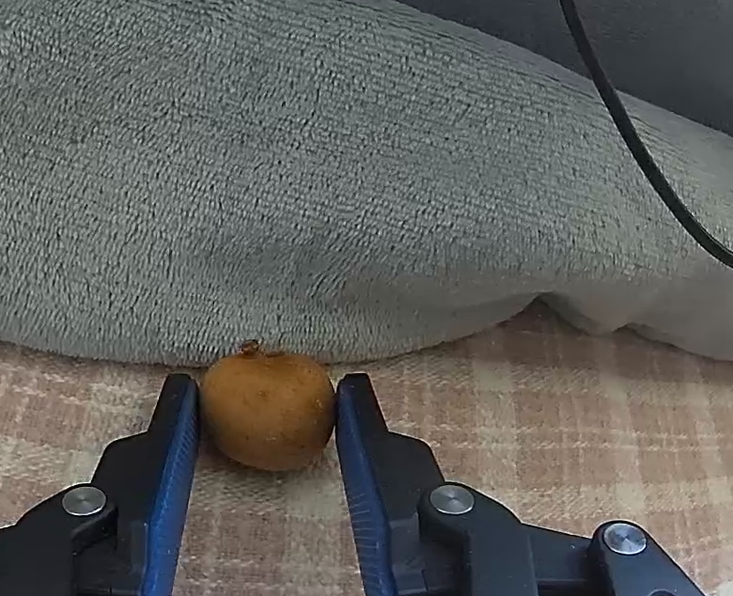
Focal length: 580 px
### need distance pixel <575, 207> to the small brown fruit at <271, 410>
Tell me briefly.
approx 8.4 centimetres

### need distance pixel <179, 22> to pixel <658, 244>
Tell me briefly.
approx 12.8 centimetres

### need distance pixel <474, 164> to pixel <224, 172>
Tell me briefly.
approx 5.6 centimetres

### need distance pixel <466, 18> to pixel <150, 8>
Tell me briefly.
approx 8.1 centimetres

### Compare the depth of pixel <179, 22> and pixel <474, 164>. Which is farther? Tell me briefly.
Pixel <474, 164>, I'd say.

### Give me the depth of pixel <658, 244>. Tell me briefly.
Estimated at 13.9 centimetres.

